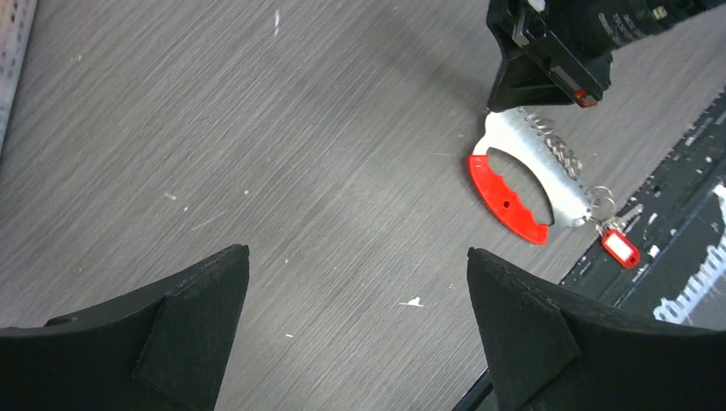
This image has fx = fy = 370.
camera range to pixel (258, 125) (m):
0.341
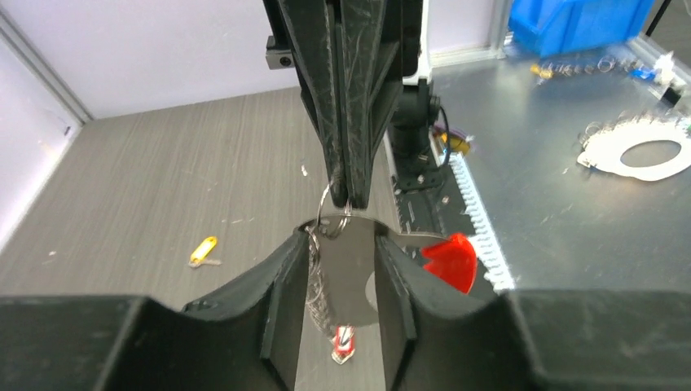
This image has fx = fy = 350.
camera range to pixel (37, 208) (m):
0.679
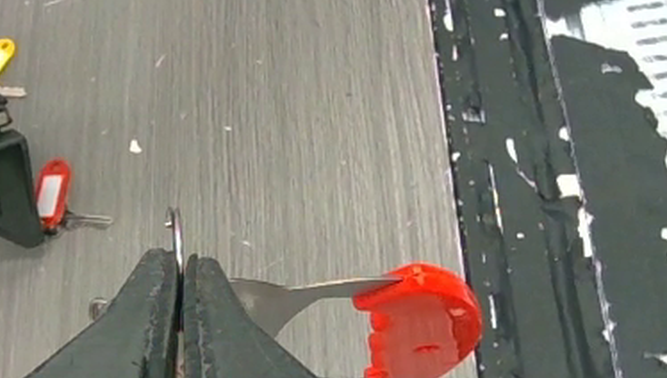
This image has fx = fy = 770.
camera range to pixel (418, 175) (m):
0.441
